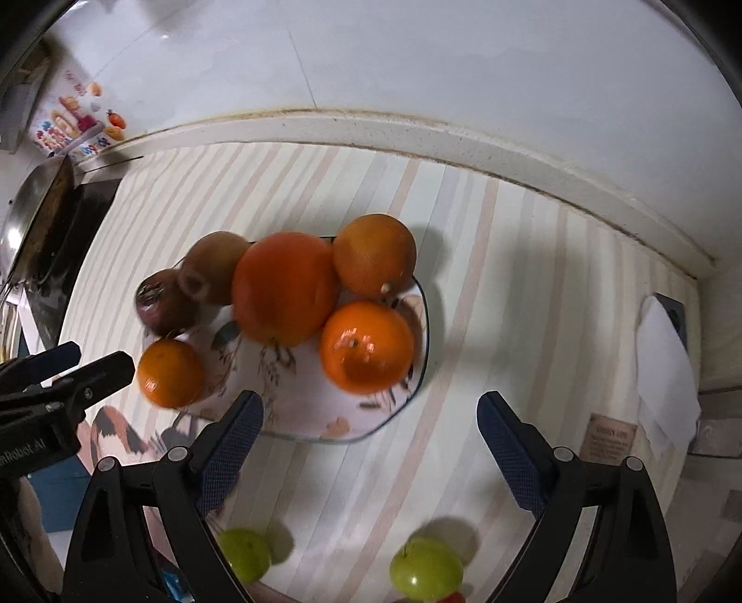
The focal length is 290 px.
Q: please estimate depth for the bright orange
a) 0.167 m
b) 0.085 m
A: a)
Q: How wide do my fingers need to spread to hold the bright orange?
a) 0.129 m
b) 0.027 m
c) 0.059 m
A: c)
